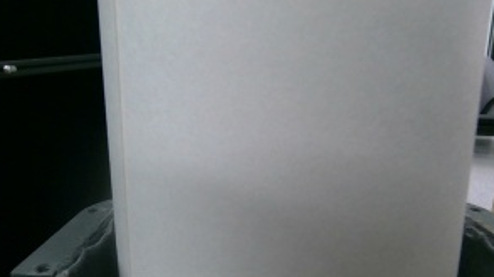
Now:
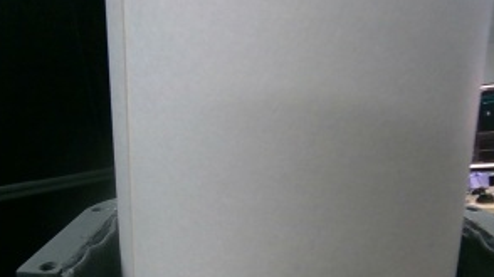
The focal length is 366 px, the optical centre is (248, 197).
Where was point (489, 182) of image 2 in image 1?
out of view
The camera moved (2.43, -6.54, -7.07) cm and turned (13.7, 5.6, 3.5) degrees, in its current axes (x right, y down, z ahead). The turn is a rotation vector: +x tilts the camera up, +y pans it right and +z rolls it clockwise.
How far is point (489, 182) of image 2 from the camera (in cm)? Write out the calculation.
Match in image 1: out of view, so can't triangulate
Estimated depth ≈ 156.6 cm
